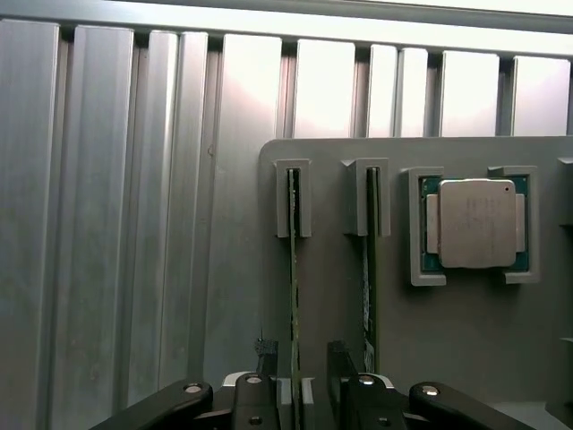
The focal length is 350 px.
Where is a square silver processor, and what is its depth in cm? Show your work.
Pixel: (478, 235)
Edge pixels: (478, 179), (478, 268)
Apparent span = 268 - 179 = 89 px
Physical span ~ 4.3 cm
Distance = focal length * physical span / apparent span = 350 * 4.3 / 89 = 16.9 cm
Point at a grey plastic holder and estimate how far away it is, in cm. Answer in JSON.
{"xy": [356, 167], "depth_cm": 16.2}
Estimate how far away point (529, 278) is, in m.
0.172
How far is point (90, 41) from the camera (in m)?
0.188
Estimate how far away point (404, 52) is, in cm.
19.2
